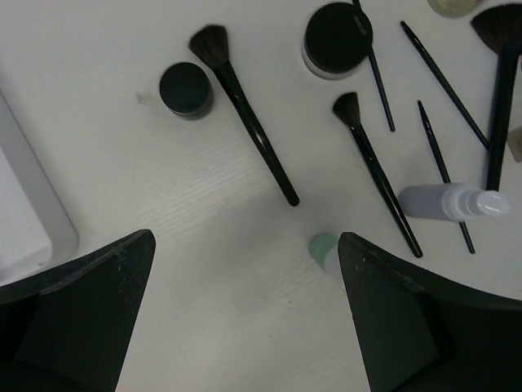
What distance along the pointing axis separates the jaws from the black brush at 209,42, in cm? 22.1 centimeters
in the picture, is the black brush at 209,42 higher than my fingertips Yes
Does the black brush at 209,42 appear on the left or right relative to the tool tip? Left
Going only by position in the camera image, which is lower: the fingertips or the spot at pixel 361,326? The spot at pixel 361,326
